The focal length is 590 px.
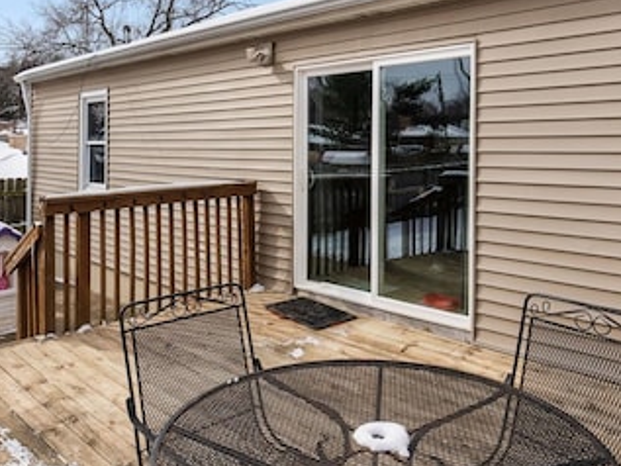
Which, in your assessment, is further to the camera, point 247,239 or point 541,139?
point 247,239

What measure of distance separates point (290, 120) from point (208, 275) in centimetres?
144

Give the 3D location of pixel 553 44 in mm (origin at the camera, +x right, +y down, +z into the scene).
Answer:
(1396, -1097, 3360)

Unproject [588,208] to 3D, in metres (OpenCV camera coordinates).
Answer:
(1.55, -0.15, 3.34)

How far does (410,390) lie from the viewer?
205 centimetres

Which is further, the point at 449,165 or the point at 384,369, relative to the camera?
the point at 449,165

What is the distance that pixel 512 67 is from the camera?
354cm

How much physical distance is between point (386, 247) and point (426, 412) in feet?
8.22

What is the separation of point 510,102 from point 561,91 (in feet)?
1.00

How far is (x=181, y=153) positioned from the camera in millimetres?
5971

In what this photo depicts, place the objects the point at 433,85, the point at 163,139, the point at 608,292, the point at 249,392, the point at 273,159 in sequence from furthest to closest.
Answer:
the point at 163,139
the point at 273,159
the point at 433,85
the point at 608,292
the point at 249,392

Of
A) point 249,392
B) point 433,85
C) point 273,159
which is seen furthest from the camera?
point 273,159

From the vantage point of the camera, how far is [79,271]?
4.05 m

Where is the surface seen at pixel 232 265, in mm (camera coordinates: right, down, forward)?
(-671, 256, 5083)

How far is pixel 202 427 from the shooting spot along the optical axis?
1703mm

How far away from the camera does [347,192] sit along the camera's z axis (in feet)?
14.9

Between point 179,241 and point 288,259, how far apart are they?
1456 millimetres

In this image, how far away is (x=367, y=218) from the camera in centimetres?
443

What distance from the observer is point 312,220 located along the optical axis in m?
4.82

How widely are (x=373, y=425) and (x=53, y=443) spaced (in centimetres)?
161

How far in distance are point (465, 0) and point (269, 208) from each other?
2313 millimetres

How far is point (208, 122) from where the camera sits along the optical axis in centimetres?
564

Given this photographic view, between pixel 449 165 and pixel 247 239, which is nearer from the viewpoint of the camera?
pixel 449 165
